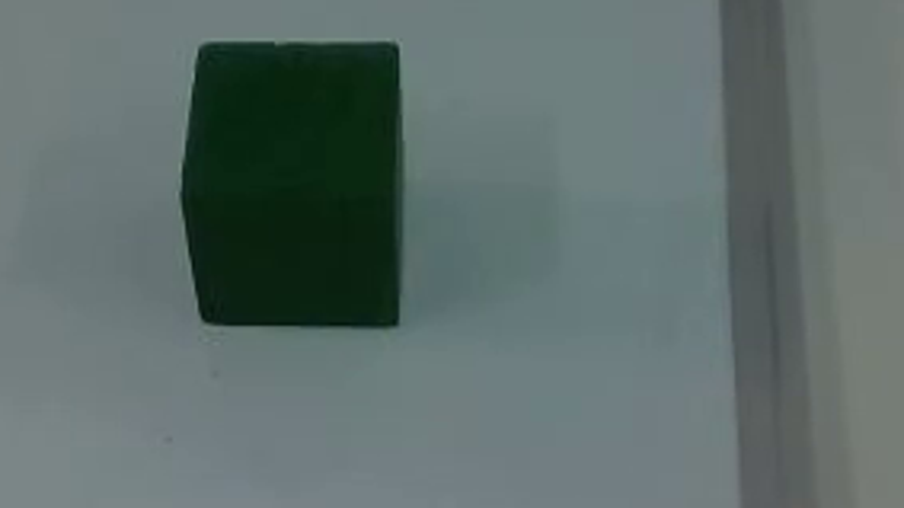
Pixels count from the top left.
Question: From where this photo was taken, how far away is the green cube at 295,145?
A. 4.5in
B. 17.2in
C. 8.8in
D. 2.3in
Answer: B.

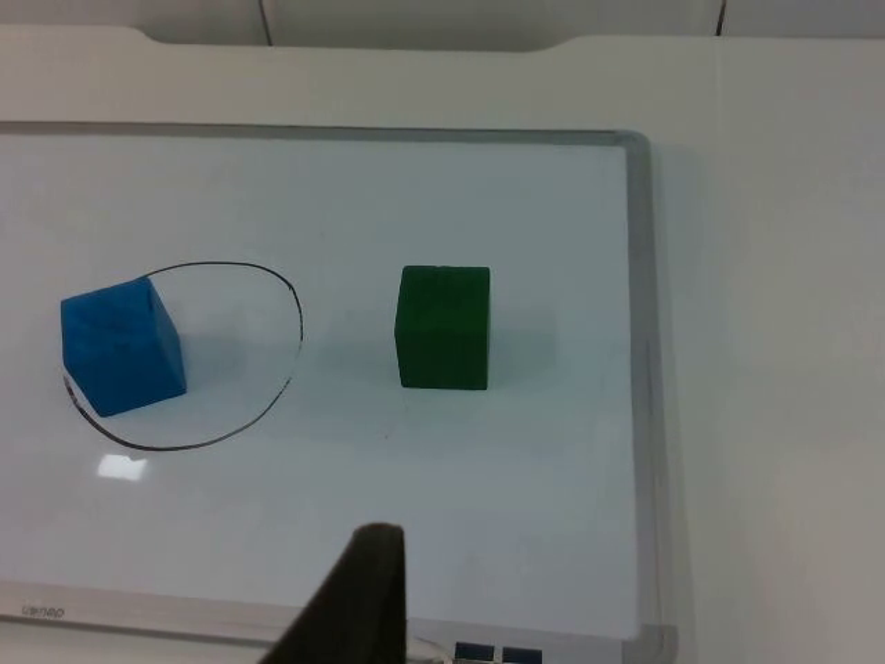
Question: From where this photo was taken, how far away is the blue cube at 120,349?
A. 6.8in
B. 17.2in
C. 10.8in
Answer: B.

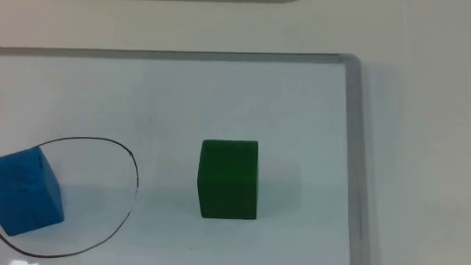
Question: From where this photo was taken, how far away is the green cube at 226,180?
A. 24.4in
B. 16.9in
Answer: B.

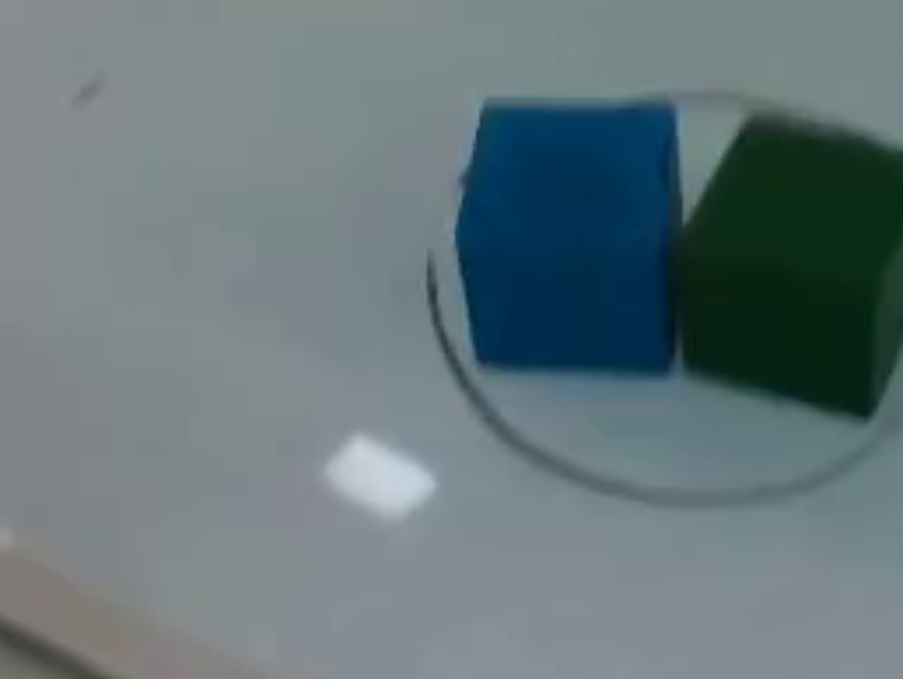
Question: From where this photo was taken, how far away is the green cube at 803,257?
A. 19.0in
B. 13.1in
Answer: A.

